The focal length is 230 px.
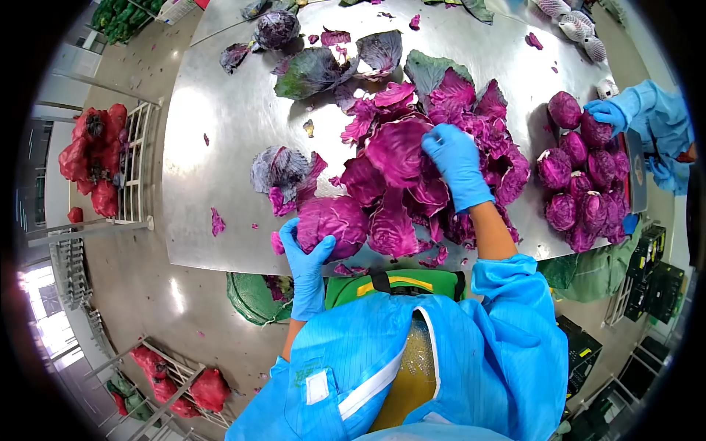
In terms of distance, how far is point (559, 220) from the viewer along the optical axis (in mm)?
374

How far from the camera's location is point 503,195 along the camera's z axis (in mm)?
428

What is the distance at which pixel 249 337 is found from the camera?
1379 millimetres

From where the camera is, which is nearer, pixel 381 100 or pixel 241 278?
pixel 381 100

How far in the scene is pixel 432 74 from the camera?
406 mm

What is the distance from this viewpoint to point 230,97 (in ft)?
1.508

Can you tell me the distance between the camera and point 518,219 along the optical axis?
437 millimetres

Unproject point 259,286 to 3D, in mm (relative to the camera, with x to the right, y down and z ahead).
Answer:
(-385, 271, 785)

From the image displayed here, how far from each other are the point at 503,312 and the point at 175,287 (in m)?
2.160

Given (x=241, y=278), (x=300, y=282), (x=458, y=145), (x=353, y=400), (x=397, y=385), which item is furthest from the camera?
(x=241, y=278)

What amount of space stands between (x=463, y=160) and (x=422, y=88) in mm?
222

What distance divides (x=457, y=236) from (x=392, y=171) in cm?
20.7

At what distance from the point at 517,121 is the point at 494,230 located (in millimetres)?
336

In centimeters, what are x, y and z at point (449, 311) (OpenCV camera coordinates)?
(10.9, 11.6, 24.3)

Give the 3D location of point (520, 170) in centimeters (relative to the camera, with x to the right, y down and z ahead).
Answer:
(33.2, -9.4, 37.4)

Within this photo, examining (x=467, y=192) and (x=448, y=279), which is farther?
(x=448, y=279)

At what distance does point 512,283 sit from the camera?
25.7cm

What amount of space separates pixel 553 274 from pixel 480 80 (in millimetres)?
1032

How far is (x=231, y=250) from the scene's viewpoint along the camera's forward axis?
0.492m

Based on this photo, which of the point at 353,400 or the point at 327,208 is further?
the point at 327,208

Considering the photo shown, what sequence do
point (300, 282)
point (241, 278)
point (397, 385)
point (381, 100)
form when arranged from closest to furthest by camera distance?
point (397, 385) < point (300, 282) < point (381, 100) < point (241, 278)

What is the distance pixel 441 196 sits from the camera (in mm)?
411

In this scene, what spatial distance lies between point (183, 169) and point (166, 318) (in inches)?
83.12
